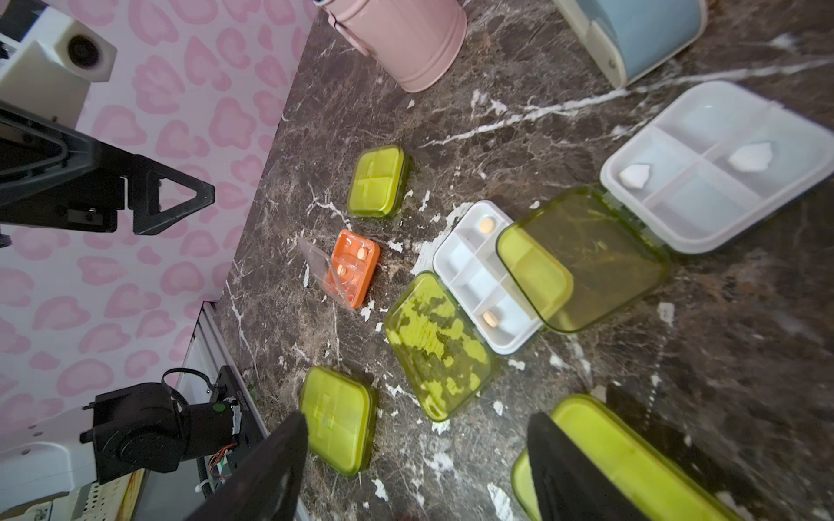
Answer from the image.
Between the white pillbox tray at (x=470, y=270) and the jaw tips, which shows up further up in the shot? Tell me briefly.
In the shot, the white pillbox tray at (x=470, y=270) appears further up.
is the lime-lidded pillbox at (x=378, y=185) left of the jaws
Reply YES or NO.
YES
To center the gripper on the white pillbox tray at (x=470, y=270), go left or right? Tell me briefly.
Right.
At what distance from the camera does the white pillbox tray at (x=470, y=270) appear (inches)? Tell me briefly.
Maybe 8.4 inches.
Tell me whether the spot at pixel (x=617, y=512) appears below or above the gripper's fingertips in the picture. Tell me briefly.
The spot at pixel (x=617, y=512) appears below the gripper's fingertips in the picture.
